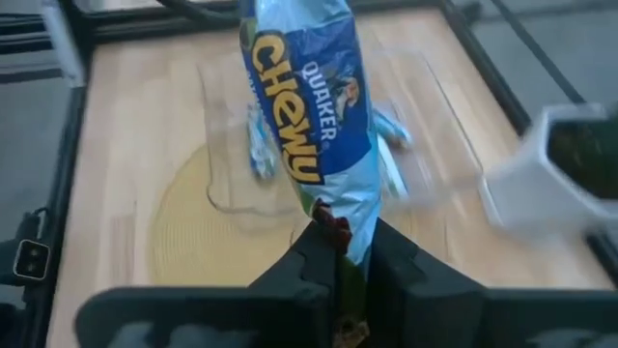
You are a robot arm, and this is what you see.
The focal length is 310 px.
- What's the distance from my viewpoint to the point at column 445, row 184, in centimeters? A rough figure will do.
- approximately 48 cm
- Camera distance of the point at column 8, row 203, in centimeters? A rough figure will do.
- approximately 44 cm
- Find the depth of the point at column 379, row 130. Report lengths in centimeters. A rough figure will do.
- approximately 50 cm
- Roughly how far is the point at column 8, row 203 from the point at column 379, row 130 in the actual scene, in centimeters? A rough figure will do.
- approximately 56 cm
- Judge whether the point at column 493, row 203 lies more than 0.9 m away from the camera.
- nope
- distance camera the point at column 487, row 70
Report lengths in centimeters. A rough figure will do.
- approximately 58 cm
